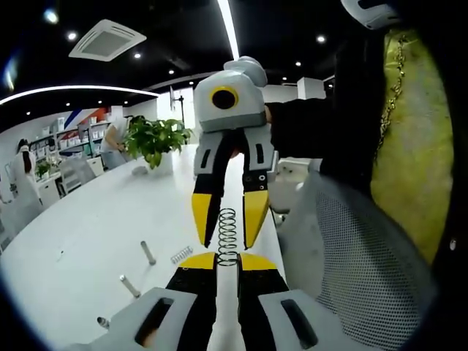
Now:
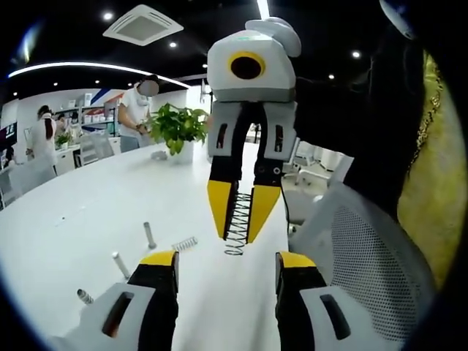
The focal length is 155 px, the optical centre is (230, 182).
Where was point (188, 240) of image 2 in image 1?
[184, 250]
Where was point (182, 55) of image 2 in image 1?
[147, 65]
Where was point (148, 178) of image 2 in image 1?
[134, 196]
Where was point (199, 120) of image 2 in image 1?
[173, 129]
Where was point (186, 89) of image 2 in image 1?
[156, 98]
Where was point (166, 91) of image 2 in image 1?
[136, 102]
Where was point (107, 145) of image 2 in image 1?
[87, 168]
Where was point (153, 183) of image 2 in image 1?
[140, 200]
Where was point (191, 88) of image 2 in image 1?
[160, 96]
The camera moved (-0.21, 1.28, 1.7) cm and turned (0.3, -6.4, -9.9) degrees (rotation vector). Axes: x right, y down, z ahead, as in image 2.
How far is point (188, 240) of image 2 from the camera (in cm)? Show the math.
In image 1: (184, 250)
Lens distortion: too large to triangulate
Estimated depth ≈ 28.9 cm
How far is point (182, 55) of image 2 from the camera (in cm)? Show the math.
In image 1: (147, 65)
Lens distortion: too large to triangulate
Estimated depth ≈ 302.2 cm
